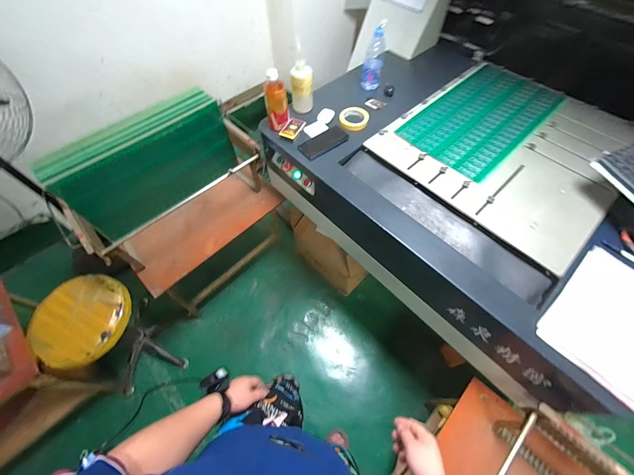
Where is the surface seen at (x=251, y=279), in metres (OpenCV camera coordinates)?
(-0.377, 0.243, 1.608)

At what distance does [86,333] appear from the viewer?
101.9cm

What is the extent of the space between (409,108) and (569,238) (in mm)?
640

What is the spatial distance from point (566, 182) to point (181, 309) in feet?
5.575

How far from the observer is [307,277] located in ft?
5.328

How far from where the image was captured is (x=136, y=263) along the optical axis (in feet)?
3.582

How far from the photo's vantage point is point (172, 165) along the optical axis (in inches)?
44.79

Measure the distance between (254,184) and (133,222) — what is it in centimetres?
52.2

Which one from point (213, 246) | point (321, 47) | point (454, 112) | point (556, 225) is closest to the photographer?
point (556, 225)

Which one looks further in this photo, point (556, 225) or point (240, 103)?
point (240, 103)

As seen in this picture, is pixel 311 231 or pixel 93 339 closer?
pixel 93 339

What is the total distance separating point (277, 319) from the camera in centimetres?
153.0

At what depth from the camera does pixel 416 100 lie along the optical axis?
103.4cm

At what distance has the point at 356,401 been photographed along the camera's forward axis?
129.9 cm

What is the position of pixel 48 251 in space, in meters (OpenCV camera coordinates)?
(-1.582, 0.082, 1.640)

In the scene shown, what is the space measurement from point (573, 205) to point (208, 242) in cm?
123.3

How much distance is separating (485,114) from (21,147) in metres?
1.676

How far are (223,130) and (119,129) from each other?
38.3 centimetres

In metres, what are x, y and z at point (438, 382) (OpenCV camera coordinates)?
(0.555, 0.665, 1.271)

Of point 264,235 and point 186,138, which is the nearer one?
point 186,138

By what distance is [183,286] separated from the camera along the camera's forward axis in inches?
54.30

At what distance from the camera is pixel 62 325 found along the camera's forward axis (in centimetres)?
104.5

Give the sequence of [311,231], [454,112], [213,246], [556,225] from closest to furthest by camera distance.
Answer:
1. [556,225]
2. [454,112]
3. [213,246]
4. [311,231]
